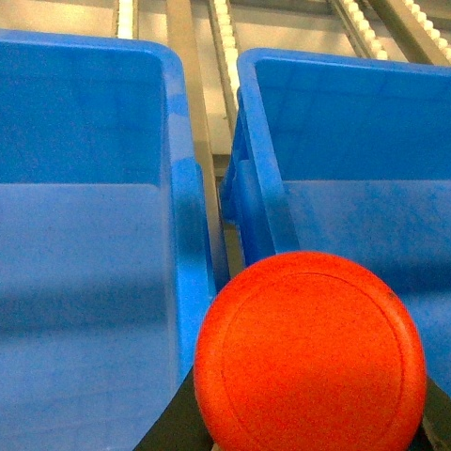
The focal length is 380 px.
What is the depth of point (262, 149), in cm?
25.4
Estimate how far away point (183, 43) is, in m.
0.573
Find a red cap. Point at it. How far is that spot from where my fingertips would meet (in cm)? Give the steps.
Where the fingertips would meet: at (294, 323), depth: about 10.0 cm
Red cap: at (309, 352), depth: about 6.5 cm
Ahead = object depth - fingertip depth = 6.5 - 10.0 = -3.5 cm
Right of the fingertips: about 0.0 cm
Down from the fingertips: about -0.3 cm
Distance = sqrt(ahead^2 + right^2 + down^2) = sqrt((-3.5)^2 + 0.0^2 + (-0.3)^2) = 3.5 cm
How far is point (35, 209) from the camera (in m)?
0.368
